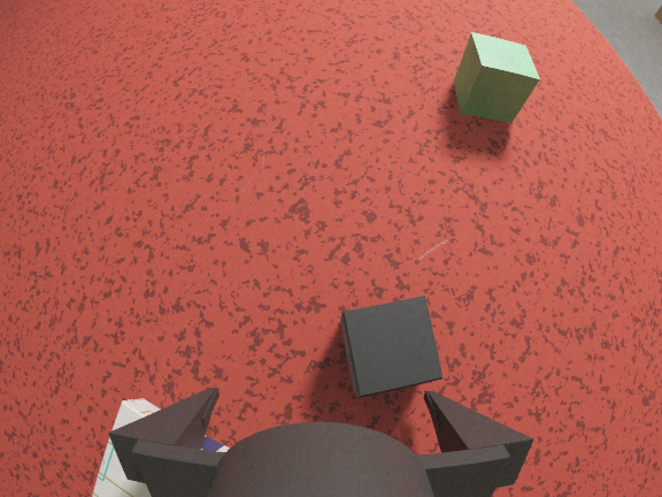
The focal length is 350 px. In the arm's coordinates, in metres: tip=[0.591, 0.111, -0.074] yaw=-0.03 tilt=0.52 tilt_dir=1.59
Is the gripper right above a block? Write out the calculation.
Block: at (494, 78)
Where the gripper would land: (322, 393)
Offset right in the image: about 0.091 m
Offset up in the image: about 0.156 m
Image right, in the arm's axes = (cos(yaw), sin(yaw)) = (cos(-0.03), sin(-0.03)) = (1.000, -0.030)
Image up, in the arm's axes = (-sin(yaw), cos(yaw)) = (0.030, 1.000)
Move = offset right * image right + offset up * image up = 0.091 * (1.000, -0.030) + 0.156 * (0.030, 1.000) = (0.096, 0.153) m
Goal = tip + move = (0.591, 0.111) + (0.096, 0.153) = (0.687, 0.264) m
Length of the move = sqrt(0.096^2 + 0.153^2) = 0.181 m
Lined up (within 0.02 m)? 0.181 >= 0.02, so no
